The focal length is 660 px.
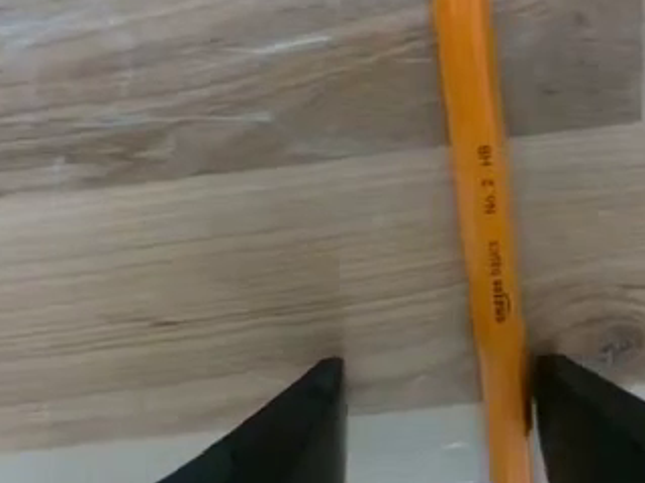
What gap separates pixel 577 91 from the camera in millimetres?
92

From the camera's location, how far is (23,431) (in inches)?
4.62

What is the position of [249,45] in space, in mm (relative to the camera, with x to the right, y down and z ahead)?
(-10, -27, 95)

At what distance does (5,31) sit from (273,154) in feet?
0.134

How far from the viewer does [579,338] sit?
104 mm

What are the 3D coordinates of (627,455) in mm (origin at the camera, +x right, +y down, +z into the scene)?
(35, 24, 70)

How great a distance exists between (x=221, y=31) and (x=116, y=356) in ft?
0.181

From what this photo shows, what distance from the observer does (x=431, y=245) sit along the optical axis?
0.101 m

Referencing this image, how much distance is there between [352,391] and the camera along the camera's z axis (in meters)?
0.110

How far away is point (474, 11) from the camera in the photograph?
8.8 cm

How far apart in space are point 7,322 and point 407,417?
2.68 inches

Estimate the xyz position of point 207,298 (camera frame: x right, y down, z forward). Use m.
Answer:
(-0.018, 0.009, 0.107)

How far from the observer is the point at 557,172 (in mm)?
96

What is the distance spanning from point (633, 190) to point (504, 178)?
21mm

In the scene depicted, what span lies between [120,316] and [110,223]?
0.051 ft

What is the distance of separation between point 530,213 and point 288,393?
45 mm

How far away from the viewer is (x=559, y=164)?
3.77 inches

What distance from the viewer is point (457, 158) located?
9.4cm
